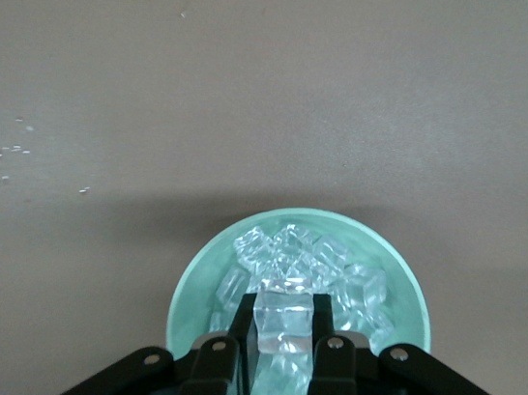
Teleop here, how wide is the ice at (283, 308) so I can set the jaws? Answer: 0.021m
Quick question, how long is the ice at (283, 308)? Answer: 0.030m
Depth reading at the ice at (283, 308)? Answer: 0.139m
